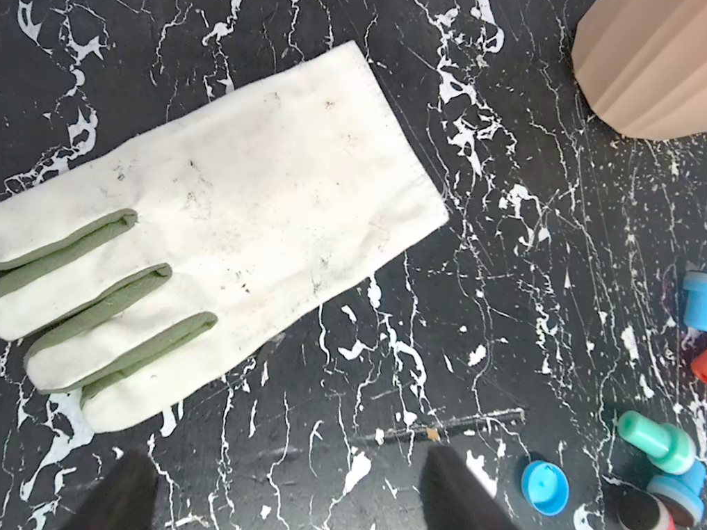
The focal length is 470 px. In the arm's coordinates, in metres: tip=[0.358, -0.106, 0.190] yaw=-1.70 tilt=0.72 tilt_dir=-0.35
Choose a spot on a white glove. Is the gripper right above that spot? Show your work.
White glove: at (208, 231)
Going straight down, the gripper lands at: (234, 380)
Gap right in the picture ~ -0.017 m
Gap up in the picture ~ 0.077 m
Picture right, in the arm's axes = (cos(yaw), sin(yaw)) = (cos(-1.70), sin(-1.70)) = (-0.129, -0.992)
Picture up, in the arm's axes = (-sin(yaw), cos(yaw)) = (0.992, -0.129)
Move = gap right * picture right + gap up * picture up = -0.017 * (-0.129, -0.992) + 0.077 * (0.992, -0.129) = (0.079, 0.007) m
Goal = tip + move = (0.358, -0.106) + (0.079, 0.007) = (0.437, -0.099) m
Distance to move = sqrt(0.079**2 + 0.007**2) = 0.079 m
Lined up (within 0.02 m)? 0.079 >= 0.02, so no
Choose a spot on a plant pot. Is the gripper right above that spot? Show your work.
Plant pot: at (685, 64)
Going straight down, the gripper lands at: (234, 380)
Gap right in the picture ~ 0.239 m
Gap up in the picture ~ 0.159 m
Picture right, in the arm's axes = (cos(yaw), sin(yaw)) = (cos(-1.70), sin(-1.70)) = (-0.129, -0.992)
Picture up, in the arm's axes = (-sin(yaw), cos(yaw)) = (0.992, -0.129)
Move = gap right * picture right + gap up * picture up = 0.239 * (-0.129, -0.992) + 0.159 * (0.992, -0.129) = (0.127, -0.258) m
Goal = tip + move = (0.358, -0.106) + (0.127, -0.258) = (0.485, -0.364) m
Distance to move = sqrt(0.127**2 + (-0.258)**2) = 0.288 m
Lined up (within 0.02 m)? 0.288 >= 0.02, so no
